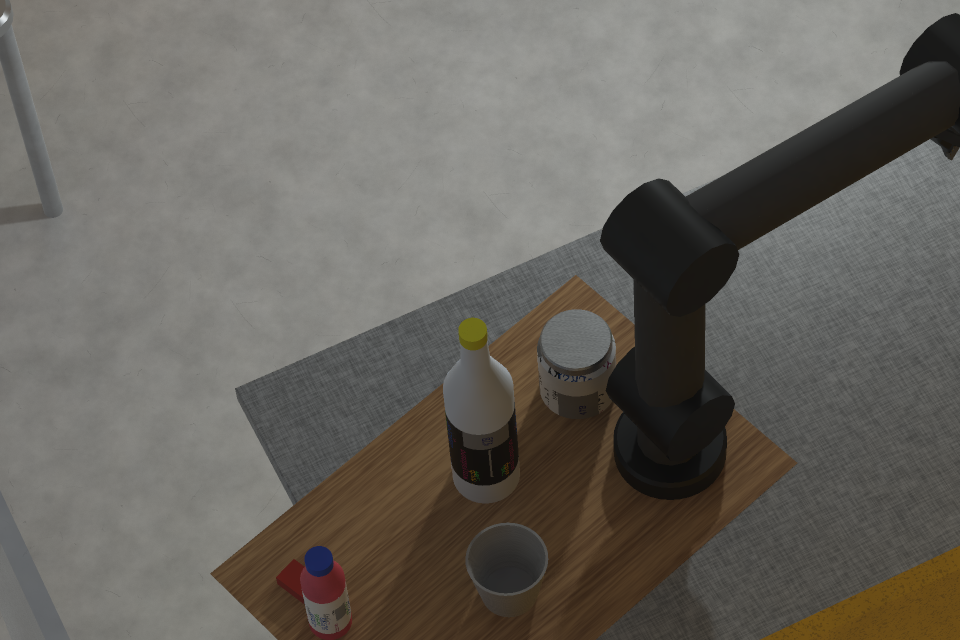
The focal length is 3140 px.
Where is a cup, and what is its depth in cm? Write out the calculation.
Position in the image: (507, 567)
Endpoints: (490, 610), (518, 524)
Size in pixels = sqrt((518 - 490)**2 + (610 - 524)**2) = 90 px
Physical size ~ 9.7 cm
Distance from the camera = focal length * physical size / size in pixels = 3140 * 9.7 / 90 = 338.4 cm
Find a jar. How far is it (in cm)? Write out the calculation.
Position in the image: (575, 363)
Endpoints: (576, 309), (576, 418)
Size in pixels = 418 - 309 = 109 px
Physical size ~ 12.7 cm
Distance from the camera = focal length * physical size / size in pixels = 3140 * 12.7 / 109 = 365.9 cm
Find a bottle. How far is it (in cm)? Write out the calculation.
Position in the image: (481, 420)
Endpoints: (445, 413), (514, 407)
Size in pixels = sqrt((514 - 445)**2 + (413 - 407)**2) = 69 px
Physical size ~ 7.4 cm
Distance from the camera = focal length * physical size / size in pixels = 3140 * 7.4 / 69 = 336.8 cm
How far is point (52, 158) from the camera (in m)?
4.58
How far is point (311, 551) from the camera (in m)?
3.33
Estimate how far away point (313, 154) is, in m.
4.56
